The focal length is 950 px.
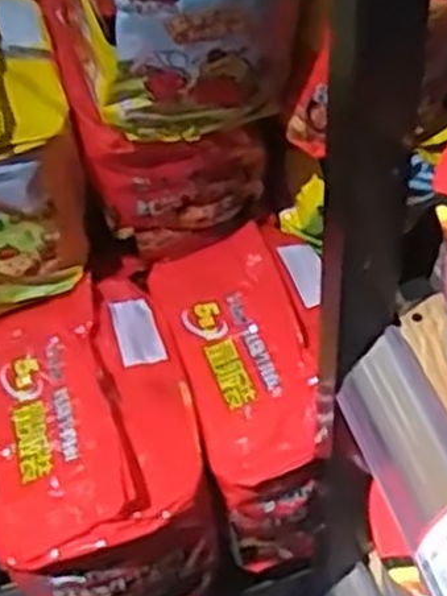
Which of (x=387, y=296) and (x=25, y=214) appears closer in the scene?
(x=387, y=296)

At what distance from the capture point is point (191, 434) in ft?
2.00

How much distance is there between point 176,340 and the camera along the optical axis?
670 millimetres

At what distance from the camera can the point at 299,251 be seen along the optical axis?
710 millimetres

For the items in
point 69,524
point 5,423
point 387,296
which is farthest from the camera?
point 5,423

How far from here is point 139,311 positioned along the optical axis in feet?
2.25

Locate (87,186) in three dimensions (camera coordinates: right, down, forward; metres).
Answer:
(-0.095, -0.078, 0.670)

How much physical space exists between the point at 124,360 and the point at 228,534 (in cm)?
14.1

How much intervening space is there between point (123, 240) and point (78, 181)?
0.07 metres

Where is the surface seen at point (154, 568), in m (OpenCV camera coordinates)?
(-0.042, 0.170, 0.628)

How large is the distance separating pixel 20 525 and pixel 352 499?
21.6 cm

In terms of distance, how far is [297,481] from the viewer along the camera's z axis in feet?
2.05

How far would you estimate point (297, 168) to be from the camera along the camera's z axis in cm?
75.6

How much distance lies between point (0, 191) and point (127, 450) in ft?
0.59

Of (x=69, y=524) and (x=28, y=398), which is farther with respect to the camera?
(x=28, y=398)

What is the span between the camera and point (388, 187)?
417 millimetres

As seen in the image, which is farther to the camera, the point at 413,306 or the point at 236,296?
the point at 236,296

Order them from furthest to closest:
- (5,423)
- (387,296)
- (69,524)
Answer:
(5,423) → (69,524) → (387,296)

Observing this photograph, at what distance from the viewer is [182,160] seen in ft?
2.11

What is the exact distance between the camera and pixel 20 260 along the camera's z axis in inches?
25.91

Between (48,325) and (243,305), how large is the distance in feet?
0.45

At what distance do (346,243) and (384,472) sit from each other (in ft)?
0.68

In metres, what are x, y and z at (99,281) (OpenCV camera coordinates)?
(-0.090, -0.013, 0.707)
